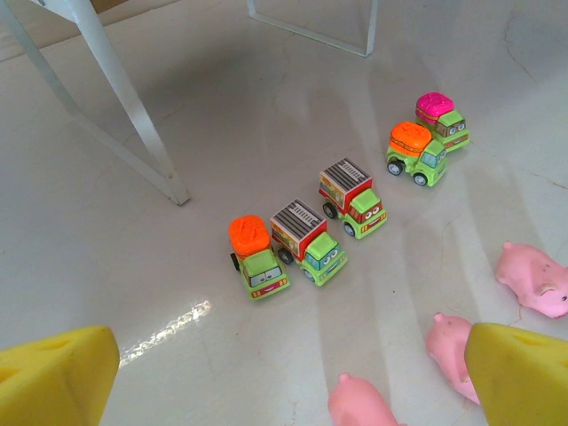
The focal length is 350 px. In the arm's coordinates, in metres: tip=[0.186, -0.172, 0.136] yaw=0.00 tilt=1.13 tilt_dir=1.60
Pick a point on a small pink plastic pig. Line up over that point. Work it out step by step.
Small pink plastic pig: pixel (531, 274)
Going straight down, the gripper lands at: (307, 418)
Gap right in the image: about 0.138 m
Gap up in the image: about 0.069 m
Image right, in the arm's axes = (cos(yaw), sin(yaw)) = (cos(0.00), sin(0.00)) = (1.000, 0.000)
Image up, in the arm's axes = (-sin(yaw), cos(yaw)) = (0.000, 1.000)
Move = gap right * image right + gap up * image up = 0.138 * (1.000, 0.000) + 0.069 * (0.000, 1.000) = (0.138, 0.069) m
Target = tip + move = (0.186, -0.172) + (0.138, 0.069) = (0.324, -0.103) m
Length of the move = sqrt(0.138^2 + 0.069^2) = 0.154 m
Lined up to begin with (within 0.02 m)? 0.154 >= 0.02, so no
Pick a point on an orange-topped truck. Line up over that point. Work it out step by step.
Orange-topped truck: pixel (263, 272)
Going straight down, the gripper lands at: (307, 418)
Gap right in the image: about -0.024 m
Gap up in the image: about 0.078 m
Image right, in the arm's axes = (cos(yaw), sin(yaw)) = (cos(0.00), sin(0.00)) = (1.000, 0.000)
Image up, in the arm's axes = (-sin(yaw), cos(yaw)) = (0.000, 1.000)
Move = gap right * image right + gap up * image up = -0.024 * (1.000, 0.000) + 0.078 * (0.000, 1.000) = (-0.024, 0.078) m
Target = tip + move = (0.186, -0.172) + (-0.024, 0.078) = (0.162, -0.094) m
Length of the move = sqrt((-0.024)^2 + 0.078^2) = 0.082 m
Lined up to begin with (within 0.02 m)? 0.082 >= 0.02, so no
